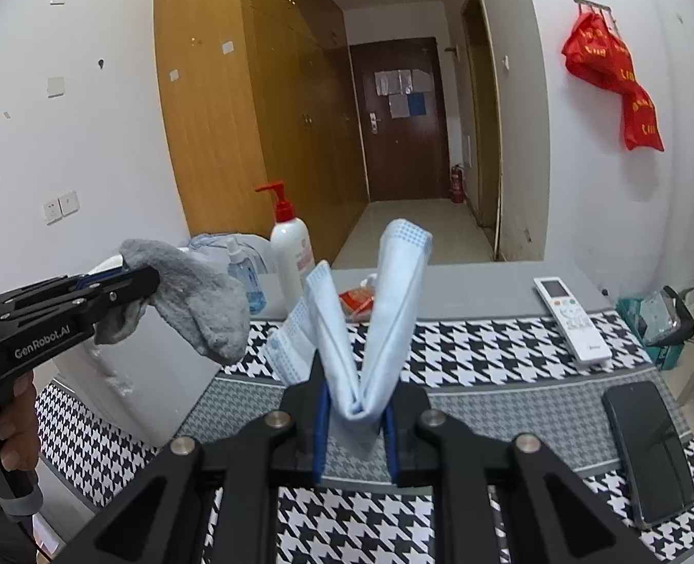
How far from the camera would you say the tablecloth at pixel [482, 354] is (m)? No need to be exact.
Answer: Around 0.34 m.
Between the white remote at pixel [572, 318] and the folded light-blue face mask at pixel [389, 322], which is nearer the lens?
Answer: The folded light-blue face mask.
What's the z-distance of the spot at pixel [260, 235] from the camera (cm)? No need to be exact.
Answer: Around 160 cm.
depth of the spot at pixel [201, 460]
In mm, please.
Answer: Around 64 mm.
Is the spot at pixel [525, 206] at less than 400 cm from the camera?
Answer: Yes.
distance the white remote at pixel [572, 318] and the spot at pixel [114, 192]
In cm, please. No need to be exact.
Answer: Around 166 cm.
